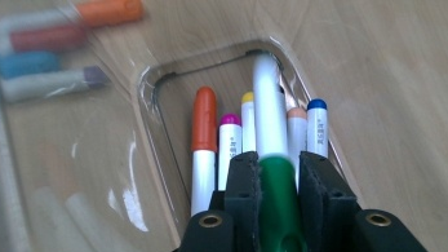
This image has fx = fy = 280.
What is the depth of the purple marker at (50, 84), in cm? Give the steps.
Real span ≈ 7.1 cm
Endpoints: (2, 91), (106, 76)
Span in the image = √((106 − 2)² + (91 − 76)²) = 105 px
Distance from the camera = focal length × real span / span in the image = 280 × 7.1 / 105 = 18.9 cm
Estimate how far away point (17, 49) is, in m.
0.194
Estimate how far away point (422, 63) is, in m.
0.241
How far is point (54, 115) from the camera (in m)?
0.198
